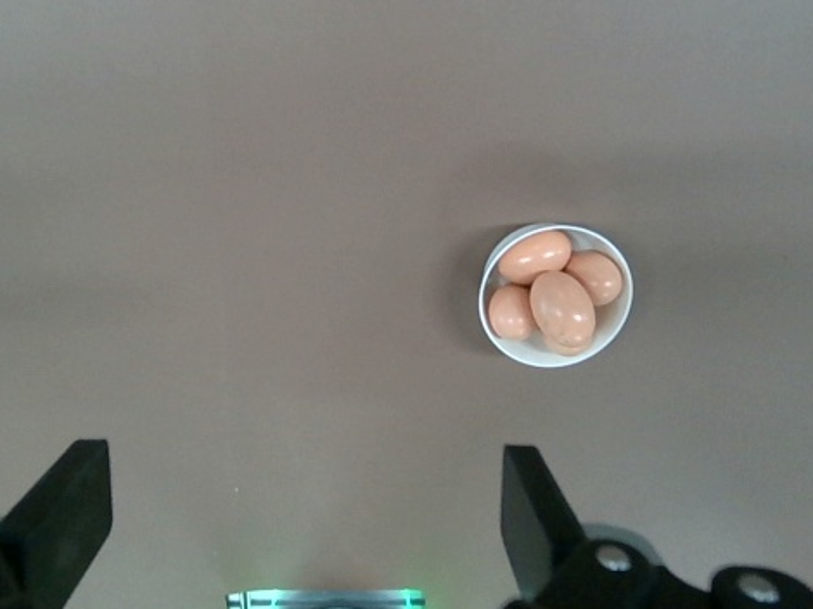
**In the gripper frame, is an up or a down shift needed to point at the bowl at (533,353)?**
down

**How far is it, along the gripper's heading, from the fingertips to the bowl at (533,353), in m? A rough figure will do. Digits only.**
0.36

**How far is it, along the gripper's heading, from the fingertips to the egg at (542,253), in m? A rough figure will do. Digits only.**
0.35

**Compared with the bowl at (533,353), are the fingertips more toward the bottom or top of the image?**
bottom

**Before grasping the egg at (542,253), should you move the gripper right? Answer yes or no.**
yes

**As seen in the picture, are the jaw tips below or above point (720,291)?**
below

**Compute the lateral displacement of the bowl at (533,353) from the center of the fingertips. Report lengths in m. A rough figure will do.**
0.16 right

